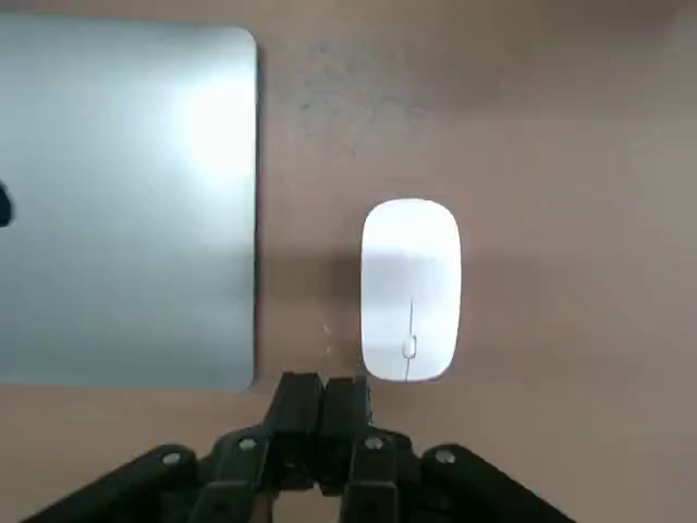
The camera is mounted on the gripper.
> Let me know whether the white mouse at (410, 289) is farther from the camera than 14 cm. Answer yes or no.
yes
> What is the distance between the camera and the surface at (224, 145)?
23.9 cm
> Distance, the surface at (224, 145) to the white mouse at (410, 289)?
13.5 cm
